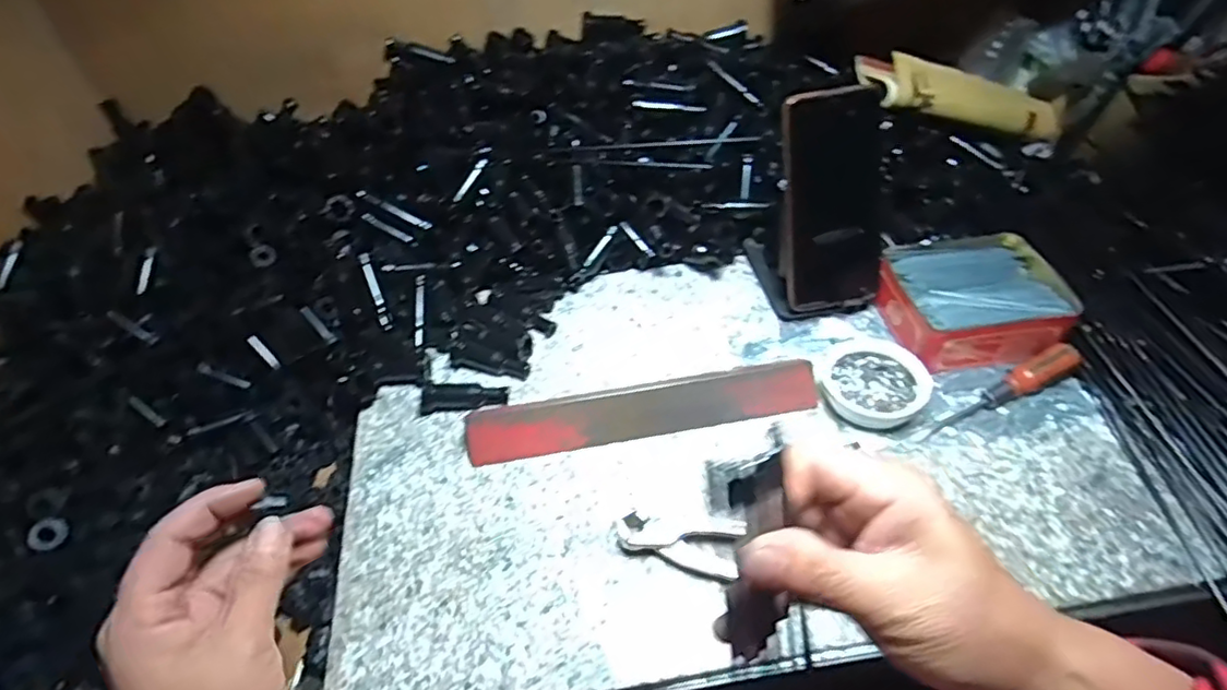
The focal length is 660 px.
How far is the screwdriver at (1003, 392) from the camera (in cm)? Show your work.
Edges: (918, 439), (1079, 353)
True span across the line of sight ~ 13.3 cm
Apparent span = sqrt((1079 - 918)**2 + (439 - 353)**2) = 183 px
Depth = focal length * true span / apparent span = 660 * 13.3 / 183 = 48.0 cm
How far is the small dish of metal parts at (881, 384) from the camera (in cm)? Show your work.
Edges: (816, 382), (934, 382)
True span across the line of sight ~ 8.7 cm
Apparent span = 934 - 816 = 118 px
Depth = focal length * true span / apparent span = 660 * 8.7 / 118 = 48.7 cm
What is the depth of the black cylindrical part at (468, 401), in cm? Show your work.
Edges: (420, 399), (508, 399)
True span across the line of sight ~ 6.8 cm
Apparent span = 508 - 420 = 88 px
Depth = focal length * true span / apparent span = 660 * 6.8 / 88 = 51.0 cm
